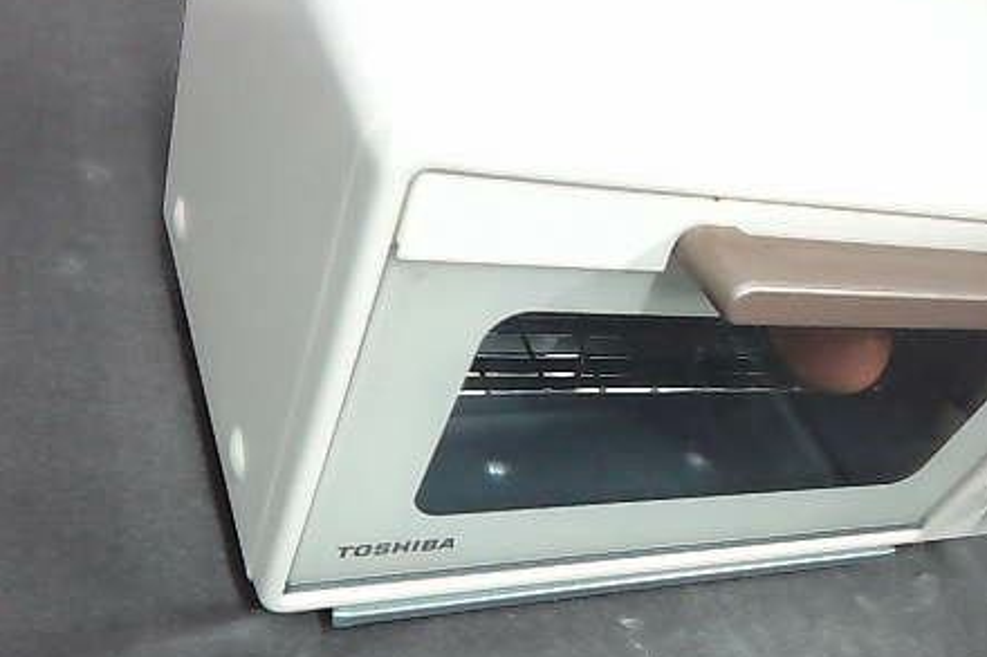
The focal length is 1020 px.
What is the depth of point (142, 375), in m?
0.413
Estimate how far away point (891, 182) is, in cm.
27.0
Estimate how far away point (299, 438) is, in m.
0.273
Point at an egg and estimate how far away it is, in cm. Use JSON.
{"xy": [831, 359], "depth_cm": 32.4}
